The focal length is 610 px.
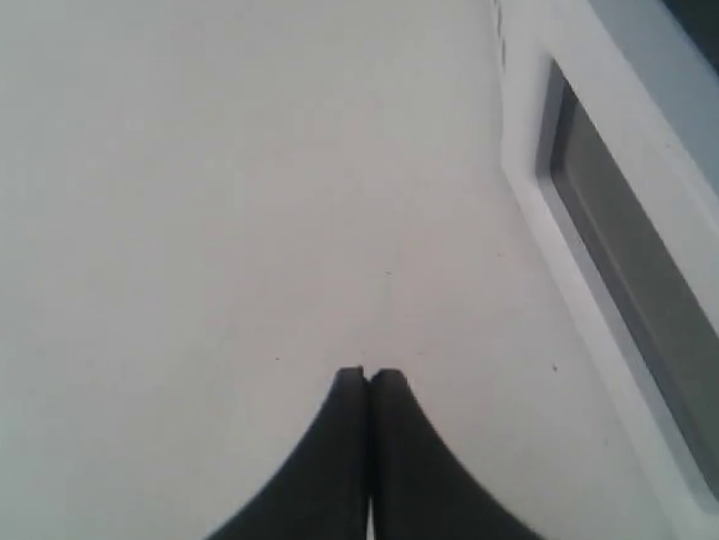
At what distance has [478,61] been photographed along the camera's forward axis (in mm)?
584

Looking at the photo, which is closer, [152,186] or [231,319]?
[231,319]

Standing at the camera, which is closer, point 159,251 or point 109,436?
point 109,436

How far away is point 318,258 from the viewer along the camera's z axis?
1.705 ft

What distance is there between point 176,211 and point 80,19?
327mm

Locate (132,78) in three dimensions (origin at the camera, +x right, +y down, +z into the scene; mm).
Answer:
(-245, -206, 658)

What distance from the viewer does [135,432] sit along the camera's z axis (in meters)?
0.479

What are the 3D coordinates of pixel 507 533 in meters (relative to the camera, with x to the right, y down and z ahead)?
(0.016, 0.029, 0.068)

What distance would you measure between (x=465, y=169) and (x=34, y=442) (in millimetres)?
416

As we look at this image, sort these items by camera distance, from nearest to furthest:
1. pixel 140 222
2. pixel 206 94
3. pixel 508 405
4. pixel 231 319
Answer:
pixel 508 405
pixel 231 319
pixel 140 222
pixel 206 94

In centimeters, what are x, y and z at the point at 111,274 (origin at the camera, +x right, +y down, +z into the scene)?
(-22.1, 0.4, 54.8)

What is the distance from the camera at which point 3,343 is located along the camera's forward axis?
1.755 ft

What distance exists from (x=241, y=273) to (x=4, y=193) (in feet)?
0.916

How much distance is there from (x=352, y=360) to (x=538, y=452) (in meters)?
0.148

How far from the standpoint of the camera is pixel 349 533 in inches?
2.65

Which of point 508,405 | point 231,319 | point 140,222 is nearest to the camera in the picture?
point 508,405

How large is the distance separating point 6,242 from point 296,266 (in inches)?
11.35

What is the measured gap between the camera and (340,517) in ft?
0.232

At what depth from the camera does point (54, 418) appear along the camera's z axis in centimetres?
49.6

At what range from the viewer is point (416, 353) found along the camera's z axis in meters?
0.469

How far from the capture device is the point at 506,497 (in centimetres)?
41.6

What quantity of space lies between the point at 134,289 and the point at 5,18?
0.454m

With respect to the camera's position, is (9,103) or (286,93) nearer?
(286,93)
